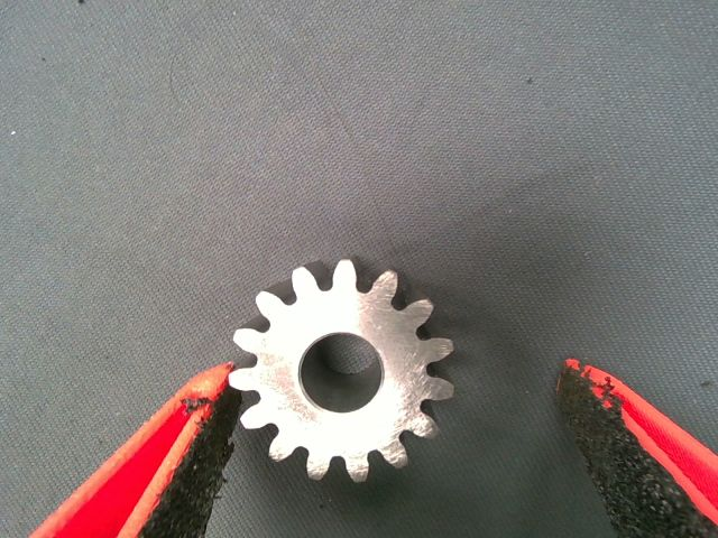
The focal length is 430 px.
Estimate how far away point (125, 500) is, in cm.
6.4
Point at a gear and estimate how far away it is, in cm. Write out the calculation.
Pixel: (320, 314)
Edge pixels: (337, 455), (348, 260)
Span in pixels = √((348 − 337)² + (455 − 260)²) = 195 px
Actual span ≈ 3.9 cm
Distance = focal length × actual span / span in pixels = 430 × 3.9 / 195 = 8.6 cm
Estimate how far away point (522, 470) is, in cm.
10.5
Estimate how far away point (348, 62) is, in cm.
10.0
